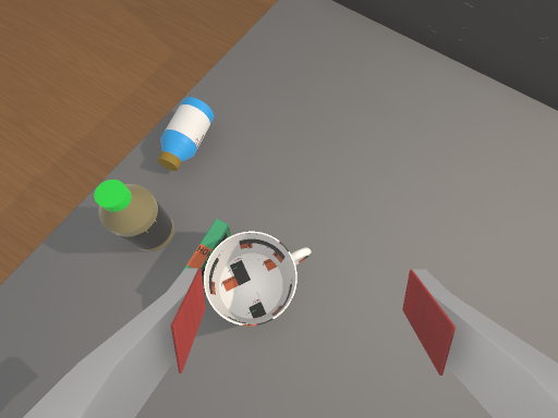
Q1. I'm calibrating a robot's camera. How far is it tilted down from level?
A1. 69 deg

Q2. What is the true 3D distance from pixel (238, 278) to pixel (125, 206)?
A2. 16.7 centimetres

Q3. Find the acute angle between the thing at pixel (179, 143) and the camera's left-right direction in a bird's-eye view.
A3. 71 deg

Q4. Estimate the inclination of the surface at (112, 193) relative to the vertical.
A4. 90 deg

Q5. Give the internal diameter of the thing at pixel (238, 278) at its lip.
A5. 9.7 centimetres

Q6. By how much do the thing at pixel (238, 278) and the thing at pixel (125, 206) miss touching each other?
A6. 7.9 centimetres

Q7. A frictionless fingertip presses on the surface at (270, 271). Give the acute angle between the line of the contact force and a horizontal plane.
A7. 89 deg

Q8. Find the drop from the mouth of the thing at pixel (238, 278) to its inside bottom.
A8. 8.1 centimetres

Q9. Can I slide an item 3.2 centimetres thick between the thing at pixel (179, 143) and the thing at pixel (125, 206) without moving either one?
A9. yes

